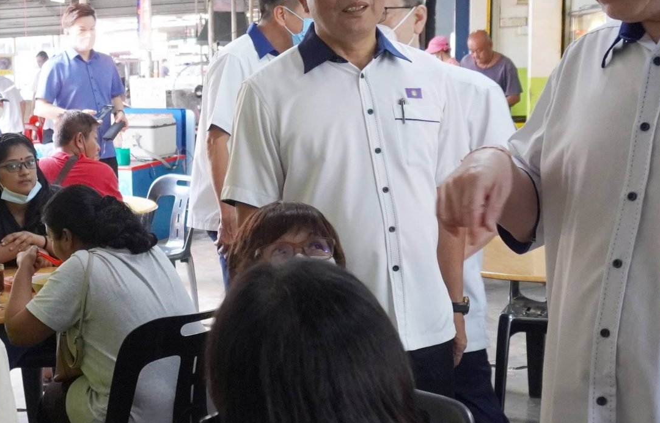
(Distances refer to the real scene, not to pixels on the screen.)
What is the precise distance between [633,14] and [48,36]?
1848cm

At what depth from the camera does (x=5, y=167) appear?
4.29 m

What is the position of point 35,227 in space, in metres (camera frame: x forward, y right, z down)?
(4.36, -1.44, 0.07)

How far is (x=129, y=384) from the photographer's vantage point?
263cm

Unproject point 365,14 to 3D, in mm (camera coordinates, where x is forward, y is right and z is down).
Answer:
(2550, 86, -529)

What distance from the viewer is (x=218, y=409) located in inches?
41.5

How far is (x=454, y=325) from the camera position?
105 inches

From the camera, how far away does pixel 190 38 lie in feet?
52.5

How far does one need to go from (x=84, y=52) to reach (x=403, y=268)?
6106 millimetres

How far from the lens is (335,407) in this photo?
102cm

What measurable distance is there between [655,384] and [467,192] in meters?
0.45

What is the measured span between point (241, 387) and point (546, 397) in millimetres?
876

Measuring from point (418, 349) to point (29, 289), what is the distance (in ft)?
4.54

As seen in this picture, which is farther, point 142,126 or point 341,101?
point 142,126

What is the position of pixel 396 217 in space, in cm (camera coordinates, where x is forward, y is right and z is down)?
(253, 17, 2)

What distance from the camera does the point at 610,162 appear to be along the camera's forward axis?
1.65 metres

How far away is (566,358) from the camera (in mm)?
1692

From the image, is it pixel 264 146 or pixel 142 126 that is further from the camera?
pixel 142 126

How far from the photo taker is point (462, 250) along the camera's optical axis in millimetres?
2713

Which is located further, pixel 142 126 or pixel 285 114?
pixel 142 126

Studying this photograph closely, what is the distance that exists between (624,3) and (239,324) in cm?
90
